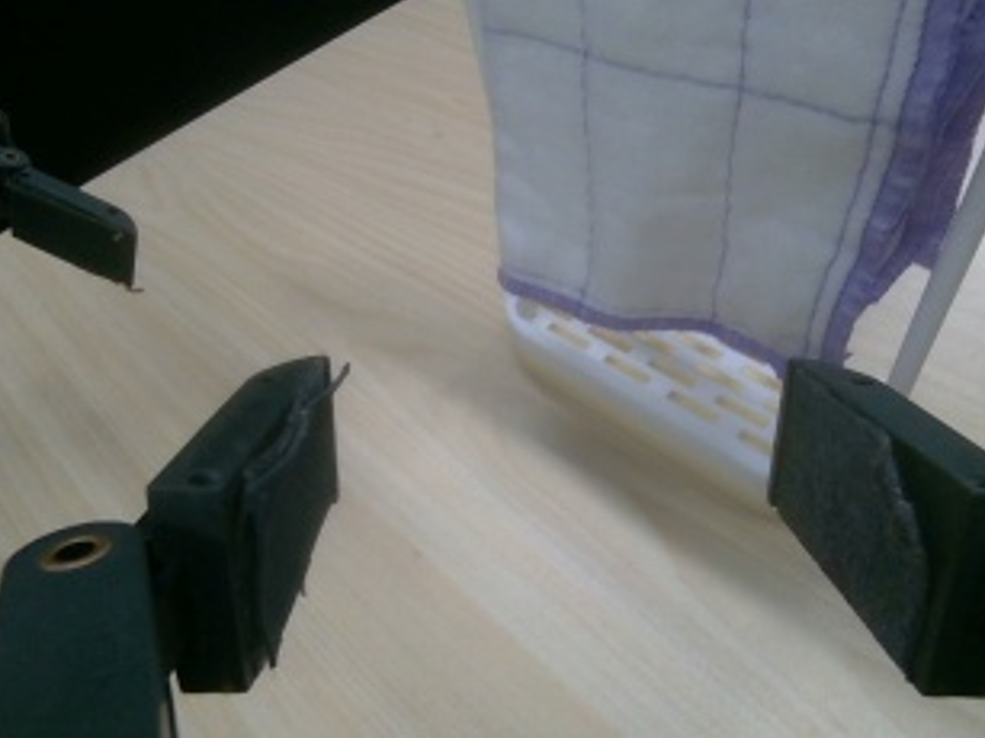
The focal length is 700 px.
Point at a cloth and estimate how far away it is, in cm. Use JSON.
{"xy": [739, 104], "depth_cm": 16.5}
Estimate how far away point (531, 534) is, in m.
0.26
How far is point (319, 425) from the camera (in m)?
0.09
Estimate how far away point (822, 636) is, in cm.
22.0
